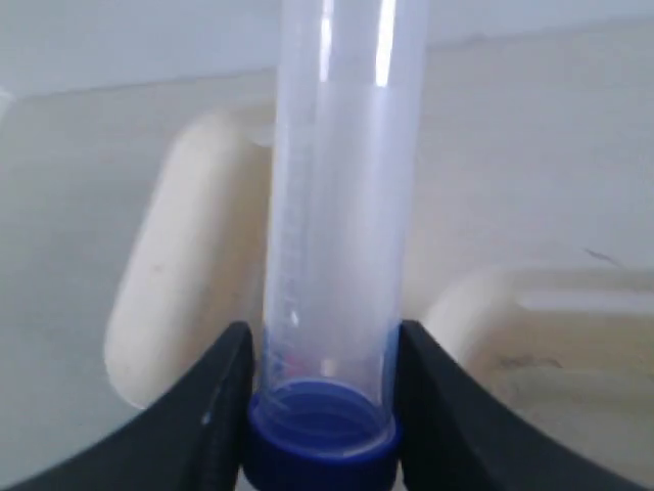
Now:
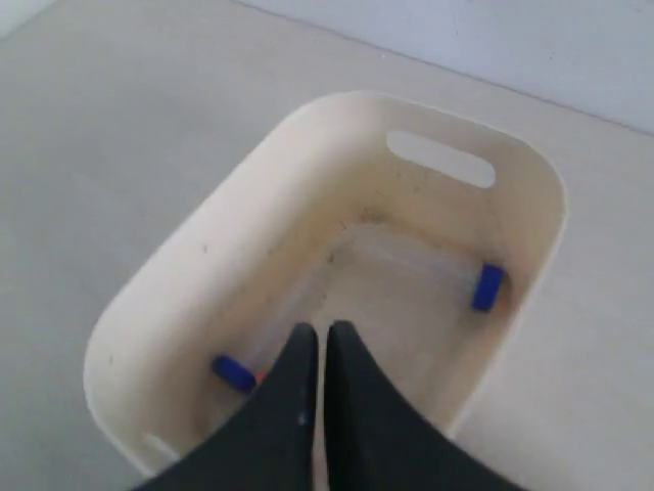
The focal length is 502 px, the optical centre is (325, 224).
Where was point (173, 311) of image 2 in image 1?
[162, 321]
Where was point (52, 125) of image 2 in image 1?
[36, 251]
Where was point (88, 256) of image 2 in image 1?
[100, 331]
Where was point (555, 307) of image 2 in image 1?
[440, 208]
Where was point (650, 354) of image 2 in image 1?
[513, 209]
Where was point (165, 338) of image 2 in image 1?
[164, 342]
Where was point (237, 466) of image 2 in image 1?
on the gripper
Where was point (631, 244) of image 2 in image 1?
[478, 142]
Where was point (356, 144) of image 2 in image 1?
[246, 157]
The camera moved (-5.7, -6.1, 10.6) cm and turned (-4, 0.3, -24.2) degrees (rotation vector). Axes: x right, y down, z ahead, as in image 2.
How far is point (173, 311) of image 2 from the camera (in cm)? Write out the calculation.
In image 1: (162, 321)
Lens distortion: small
With the camera's turn undone = (162, 321) rotated by (4, -0.3, 24.2) degrees = (142, 211)
Parallax in y = 211 − 311 = -100 px
Pixels from centre = 211 − 224 = -13 px
Depth = (focal length × move down − pixels from centre × move ahead) / parallax = (502 × (-6.1) − (-13) × 10.6) / (-100) = (-3062.2 − (-137.8)) / (-100) = -2924.4 / (-100) = 29.2 cm
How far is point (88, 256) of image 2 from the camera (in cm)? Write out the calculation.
In image 1: (100, 331)
Lens distortion: small
With the camera's turn undone = (100, 331) rotated by (4, -0.3, 24.2) degrees = (81, 195)
Parallax in y = 195 − 256 = -61 px
Pixels from centre = 195 − 224 = -29 px
Depth = (focal length × move down − pixels from centre × move ahead) / parallax = (502 × (-6.1) − (-29) × 10.6) / (-61) = (-3062.2 − (-307.4)) / (-61) = -2754.8 / (-61) = 45.2 cm
